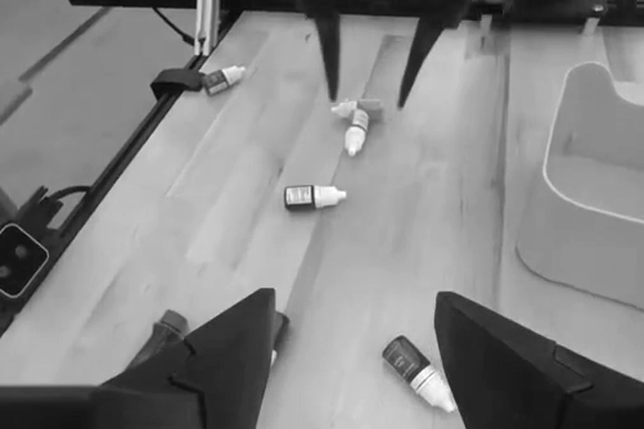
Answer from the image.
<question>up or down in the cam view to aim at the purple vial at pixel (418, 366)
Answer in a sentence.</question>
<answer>It's down.</answer>
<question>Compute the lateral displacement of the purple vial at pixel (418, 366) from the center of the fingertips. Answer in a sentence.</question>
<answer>That's 4.3 centimeters to the right.</answer>
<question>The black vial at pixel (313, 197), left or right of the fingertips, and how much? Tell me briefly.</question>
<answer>From here, 2.0 centimeters to the left.</answer>
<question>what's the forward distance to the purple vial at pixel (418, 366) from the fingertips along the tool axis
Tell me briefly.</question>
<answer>Something like 10.1 centimeters.</answer>
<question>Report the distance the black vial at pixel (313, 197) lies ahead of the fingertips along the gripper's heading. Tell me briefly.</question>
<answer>About 22.0 centimeters.</answer>
